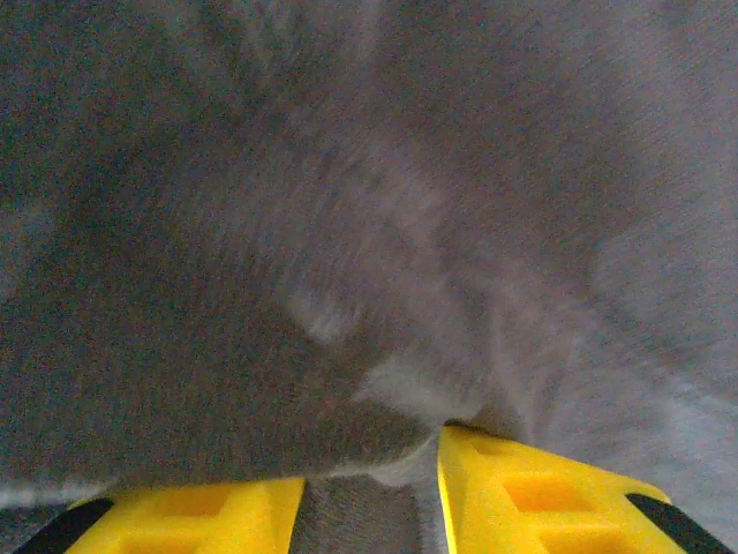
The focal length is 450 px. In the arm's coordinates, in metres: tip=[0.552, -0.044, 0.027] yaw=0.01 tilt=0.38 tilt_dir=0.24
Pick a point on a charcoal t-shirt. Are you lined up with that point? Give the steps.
Charcoal t-shirt: at (346, 208)
Where the gripper would land: (366, 449)
Gap right in the picture ≈ -0.003 m
Gap up in the picture ≈ 0.051 m
Picture right, in the arm's axes = (cos(yaw), sin(yaw)) = (cos(0.01), sin(0.01)) = (1.000, 0.010)
Picture up, in the arm's axes = (-sin(yaw), cos(yaw)) = (-0.010, 1.000)
Move = gap right * picture right + gap up * picture up = -0.003 * (1.000, 0.010) + 0.051 * (-0.010, 1.000) = (-0.004, 0.051) m
Target = tip + move = (0.552, -0.044) + (-0.004, 0.051) = (0.548, 0.007) m
Length of the move = sqrt((-0.004)^2 + 0.051^2) = 0.051 m
Lined up (within 0.02 m)? 0.051 >= 0.02, so no
